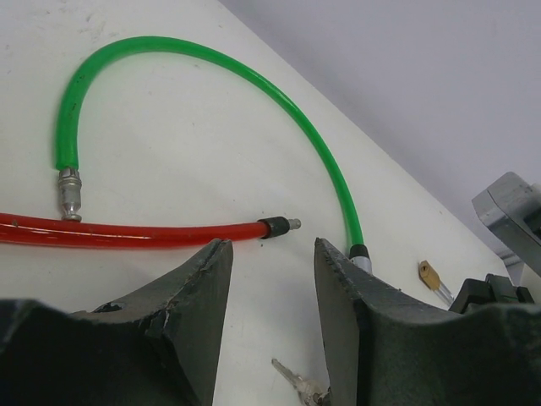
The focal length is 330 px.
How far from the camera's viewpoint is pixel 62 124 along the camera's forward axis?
7.73 inches

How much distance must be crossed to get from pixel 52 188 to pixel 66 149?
0.025 m

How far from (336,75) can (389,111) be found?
11.0 cm

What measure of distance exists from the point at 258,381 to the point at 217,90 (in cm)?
26.5

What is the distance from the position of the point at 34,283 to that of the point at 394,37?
518mm

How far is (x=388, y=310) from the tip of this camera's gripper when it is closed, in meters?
0.083

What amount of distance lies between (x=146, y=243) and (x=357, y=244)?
0.698 ft

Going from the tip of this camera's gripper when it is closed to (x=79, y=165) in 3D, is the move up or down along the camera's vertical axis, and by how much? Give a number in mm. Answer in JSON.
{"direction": "up", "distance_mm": 43}

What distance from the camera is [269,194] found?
0.995 feet

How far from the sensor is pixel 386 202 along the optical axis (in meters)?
0.470

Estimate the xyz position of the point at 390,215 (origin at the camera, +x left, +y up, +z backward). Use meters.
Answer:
(-0.164, -0.012, -0.456)

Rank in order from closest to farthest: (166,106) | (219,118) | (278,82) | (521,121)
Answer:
1. (166,106)
2. (219,118)
3. (278,82)
4. (521,121)

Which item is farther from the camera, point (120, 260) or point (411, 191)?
point (411, 191)

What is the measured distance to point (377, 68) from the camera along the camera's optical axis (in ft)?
1.672

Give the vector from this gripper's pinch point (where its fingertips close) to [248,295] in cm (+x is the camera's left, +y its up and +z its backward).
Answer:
(1.5, -4.4, -8.1)

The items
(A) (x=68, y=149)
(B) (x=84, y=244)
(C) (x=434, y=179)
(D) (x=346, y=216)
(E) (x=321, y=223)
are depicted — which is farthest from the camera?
(C) (x=434, y=179)

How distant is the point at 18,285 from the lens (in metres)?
0.149

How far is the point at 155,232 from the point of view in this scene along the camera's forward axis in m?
0.196

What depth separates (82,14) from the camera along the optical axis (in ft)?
0.868

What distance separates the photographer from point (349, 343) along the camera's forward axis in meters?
0.079

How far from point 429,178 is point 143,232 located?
0.591m

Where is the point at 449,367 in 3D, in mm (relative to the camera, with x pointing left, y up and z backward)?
(-22, -20, -41)

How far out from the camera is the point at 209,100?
31.7 centimetres

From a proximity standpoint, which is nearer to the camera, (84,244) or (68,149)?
(84,244)

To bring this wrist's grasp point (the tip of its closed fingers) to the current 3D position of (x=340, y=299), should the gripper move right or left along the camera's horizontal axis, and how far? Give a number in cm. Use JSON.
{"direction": "right", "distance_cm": 1.9}

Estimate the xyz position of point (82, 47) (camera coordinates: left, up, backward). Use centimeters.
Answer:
(14.2, 11.9, -24.6)
